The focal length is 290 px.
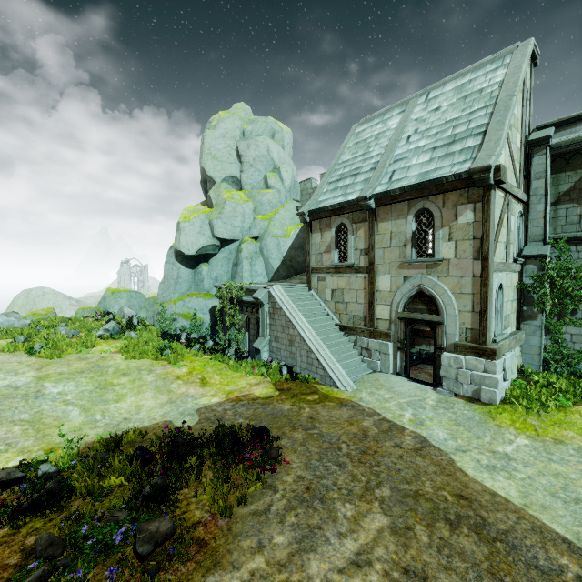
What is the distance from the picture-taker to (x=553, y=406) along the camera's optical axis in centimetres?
874

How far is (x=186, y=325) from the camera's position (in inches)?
774

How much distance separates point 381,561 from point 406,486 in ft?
5.88

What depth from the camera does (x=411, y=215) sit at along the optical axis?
11.3 m

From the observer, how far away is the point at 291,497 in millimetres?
5703

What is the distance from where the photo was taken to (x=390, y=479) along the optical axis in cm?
617

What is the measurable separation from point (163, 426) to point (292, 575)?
5.76 meters

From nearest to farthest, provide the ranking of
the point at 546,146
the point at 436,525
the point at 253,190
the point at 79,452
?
the point at 436,525, the point at 79,452, the point at 546,146, the point at 253,190

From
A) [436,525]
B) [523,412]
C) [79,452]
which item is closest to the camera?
[436,525]

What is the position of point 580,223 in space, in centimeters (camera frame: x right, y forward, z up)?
(1106, 1111, 259)

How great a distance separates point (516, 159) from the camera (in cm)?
1134

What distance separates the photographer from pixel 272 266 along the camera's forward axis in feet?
65.5

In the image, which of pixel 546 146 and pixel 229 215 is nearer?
pixel 546 146

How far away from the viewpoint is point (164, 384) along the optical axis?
11109 mm

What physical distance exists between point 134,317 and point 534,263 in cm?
2097

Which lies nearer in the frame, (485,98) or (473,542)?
(473,542)

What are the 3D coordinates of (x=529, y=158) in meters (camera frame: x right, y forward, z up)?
(10.24, 12.48, 5.68)

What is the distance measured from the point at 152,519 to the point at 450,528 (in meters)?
5.12

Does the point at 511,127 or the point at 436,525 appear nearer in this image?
the point at 436,525

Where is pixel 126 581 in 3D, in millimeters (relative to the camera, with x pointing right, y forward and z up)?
(-2355, 4176, -4169)

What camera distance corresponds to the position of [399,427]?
8234 mm

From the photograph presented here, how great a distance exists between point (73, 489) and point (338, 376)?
820cm

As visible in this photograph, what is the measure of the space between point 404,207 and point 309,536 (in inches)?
424
